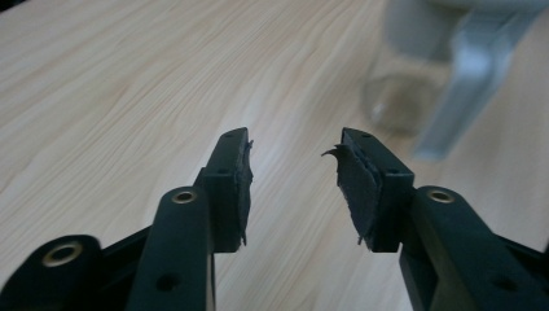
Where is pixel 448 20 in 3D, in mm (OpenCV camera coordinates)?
(92, -72, 147)

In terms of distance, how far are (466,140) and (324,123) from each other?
0.368ft

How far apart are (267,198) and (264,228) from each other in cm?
2.1

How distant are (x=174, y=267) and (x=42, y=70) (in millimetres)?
333

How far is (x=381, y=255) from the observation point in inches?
6.76

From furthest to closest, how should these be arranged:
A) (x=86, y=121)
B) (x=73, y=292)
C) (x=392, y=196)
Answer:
(x=86, y=121) > (x=392, y=196) > (x=73, y=292)

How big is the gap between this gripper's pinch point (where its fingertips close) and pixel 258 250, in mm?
89

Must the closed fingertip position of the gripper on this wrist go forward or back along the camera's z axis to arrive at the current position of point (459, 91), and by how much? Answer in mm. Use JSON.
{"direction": "forward", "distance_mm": 30}

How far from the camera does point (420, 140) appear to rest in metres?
0.172

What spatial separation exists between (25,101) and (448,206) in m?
0.338

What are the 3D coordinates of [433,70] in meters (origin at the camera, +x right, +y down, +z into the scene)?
(0.152, -0.082, 0.269)

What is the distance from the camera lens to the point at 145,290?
0.049 m

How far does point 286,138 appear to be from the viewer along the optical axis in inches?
8.89

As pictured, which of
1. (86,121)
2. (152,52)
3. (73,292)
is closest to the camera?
(73,292)

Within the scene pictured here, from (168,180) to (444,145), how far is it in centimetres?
18.6

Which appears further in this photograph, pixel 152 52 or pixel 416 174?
pixel 152 52

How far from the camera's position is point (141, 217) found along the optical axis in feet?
0.625

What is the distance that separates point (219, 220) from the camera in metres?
0.082

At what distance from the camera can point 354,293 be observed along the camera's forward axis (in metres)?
0.161

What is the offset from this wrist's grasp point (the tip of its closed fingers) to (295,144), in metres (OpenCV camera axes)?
(0.007, -0.011, 0.111)

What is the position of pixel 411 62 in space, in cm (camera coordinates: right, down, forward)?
(13.4, -9.1, 27.5)

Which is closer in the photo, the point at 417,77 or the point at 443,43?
the point at 443,43

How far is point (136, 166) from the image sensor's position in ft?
0.703

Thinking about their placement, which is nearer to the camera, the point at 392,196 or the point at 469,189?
the point at 392,196

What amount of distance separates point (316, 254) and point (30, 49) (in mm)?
364

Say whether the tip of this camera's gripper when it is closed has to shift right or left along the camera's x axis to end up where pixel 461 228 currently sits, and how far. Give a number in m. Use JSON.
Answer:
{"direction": "right", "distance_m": 0.032}

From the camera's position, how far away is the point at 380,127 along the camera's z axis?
0.754ft
